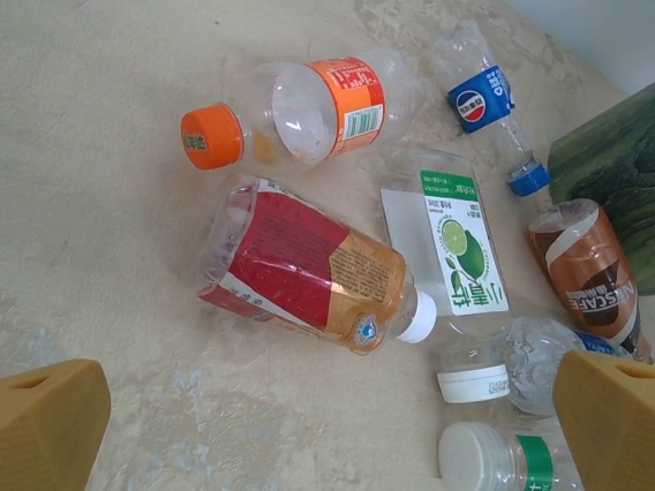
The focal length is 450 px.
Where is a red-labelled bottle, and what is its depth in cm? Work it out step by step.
Position in the image: (305, 266)
Edge pixels: (296, 326), (332, 219)
Size in the image = sqrt((332 - 296)**2 + (326 - 219)**2) = 113 px
Physical size ~ 5.2 cm
Distance = focal length * physical size / size in the image = 450 * 5.2 / 113 = 20.7 cm
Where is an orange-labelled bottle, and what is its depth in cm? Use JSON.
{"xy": [305, 111], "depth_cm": 23.6}
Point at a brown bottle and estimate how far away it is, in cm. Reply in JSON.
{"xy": [587, 278], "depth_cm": 34.9}
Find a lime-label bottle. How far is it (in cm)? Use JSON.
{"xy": [449, 232], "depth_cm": 28.1}
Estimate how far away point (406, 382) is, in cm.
27.4
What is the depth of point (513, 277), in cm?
36.6
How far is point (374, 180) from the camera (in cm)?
32.1
